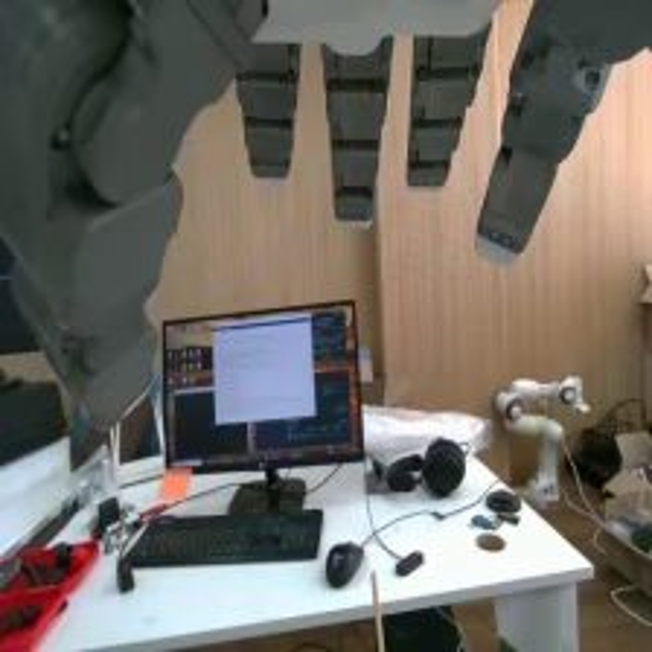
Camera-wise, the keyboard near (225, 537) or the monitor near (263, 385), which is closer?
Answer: The keyboard.
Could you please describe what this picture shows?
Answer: The picture shows a white desk with a computer monitor, keyboard, mouse and headphones in front of a wood-panelled wall, with dark robotic fingers hanging into view from above and a white robot arm in the background on the right.
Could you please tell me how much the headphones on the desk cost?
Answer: I'm sorry, but I can't tell the price of the headphones from a photo.
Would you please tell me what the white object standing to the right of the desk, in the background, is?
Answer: It appears to be a white robot arm with several joints.
